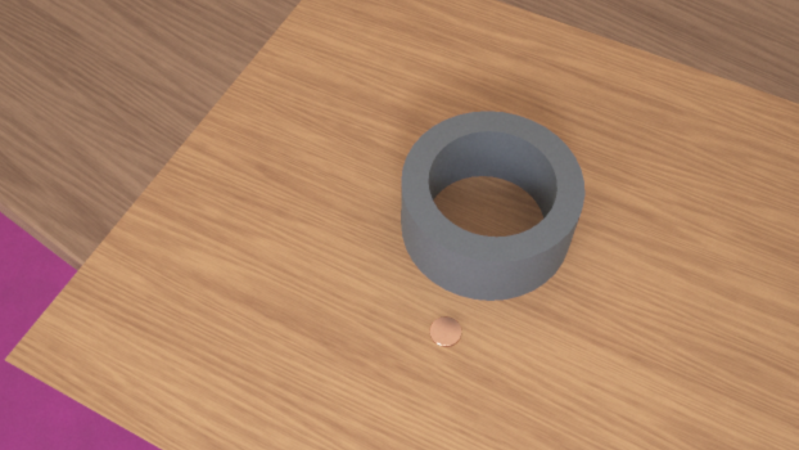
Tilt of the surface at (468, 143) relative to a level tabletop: 90 degrees
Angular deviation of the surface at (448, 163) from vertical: 0 degrees
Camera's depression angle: 58 degrees
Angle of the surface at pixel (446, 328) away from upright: 90 degrees
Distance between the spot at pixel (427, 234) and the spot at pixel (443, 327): 2 inches
